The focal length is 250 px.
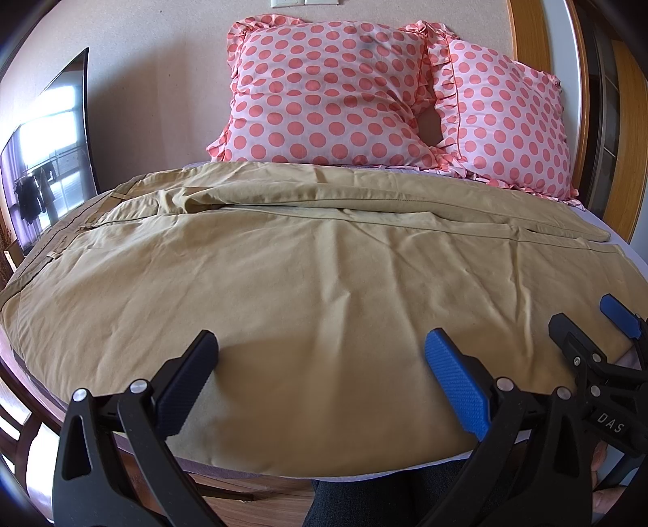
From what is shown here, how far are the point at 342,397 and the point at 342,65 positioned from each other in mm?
531

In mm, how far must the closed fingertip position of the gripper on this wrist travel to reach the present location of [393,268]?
66

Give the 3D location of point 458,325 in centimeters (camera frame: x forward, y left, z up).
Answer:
(12.0, -7.5, -3.4)

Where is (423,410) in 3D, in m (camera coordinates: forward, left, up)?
(0.083, -0.041, -0.060)

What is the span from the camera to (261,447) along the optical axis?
0.235 ft

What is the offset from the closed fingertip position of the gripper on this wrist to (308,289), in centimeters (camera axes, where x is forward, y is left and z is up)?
(1.6, 0.9, 2.0)

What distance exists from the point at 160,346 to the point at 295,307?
0.257 feet

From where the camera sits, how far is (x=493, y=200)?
0.910 feet

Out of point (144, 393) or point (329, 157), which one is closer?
point (144, 393)

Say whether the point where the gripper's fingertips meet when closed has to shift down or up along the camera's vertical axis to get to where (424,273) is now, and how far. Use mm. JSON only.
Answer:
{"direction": "up", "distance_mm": 29}

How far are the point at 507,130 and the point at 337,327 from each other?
518 mm

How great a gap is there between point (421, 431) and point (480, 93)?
582 mm

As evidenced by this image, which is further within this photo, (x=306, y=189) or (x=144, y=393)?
(x=306, y=189)

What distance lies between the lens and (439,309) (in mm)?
131

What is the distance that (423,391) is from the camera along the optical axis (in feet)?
0.296

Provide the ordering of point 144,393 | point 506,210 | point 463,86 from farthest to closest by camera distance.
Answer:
1. point 463,86
2. point 506,210
3. point 144,393

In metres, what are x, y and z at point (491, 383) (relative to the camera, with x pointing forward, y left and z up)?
(0.062, -0.057, -0.040)

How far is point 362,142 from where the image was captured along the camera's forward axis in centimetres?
39.4

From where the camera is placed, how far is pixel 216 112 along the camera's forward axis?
522 millimetres

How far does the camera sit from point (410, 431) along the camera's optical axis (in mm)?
76

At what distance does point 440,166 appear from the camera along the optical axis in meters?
0.430

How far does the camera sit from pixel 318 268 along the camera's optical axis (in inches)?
6.45

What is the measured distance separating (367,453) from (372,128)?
1.494ft

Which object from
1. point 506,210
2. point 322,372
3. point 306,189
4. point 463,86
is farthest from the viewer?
point 463,86

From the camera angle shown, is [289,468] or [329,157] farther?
[329,157]

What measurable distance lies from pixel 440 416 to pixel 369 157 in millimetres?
414

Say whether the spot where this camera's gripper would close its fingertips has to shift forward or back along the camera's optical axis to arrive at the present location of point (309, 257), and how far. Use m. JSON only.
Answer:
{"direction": "forward", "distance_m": 0.044}
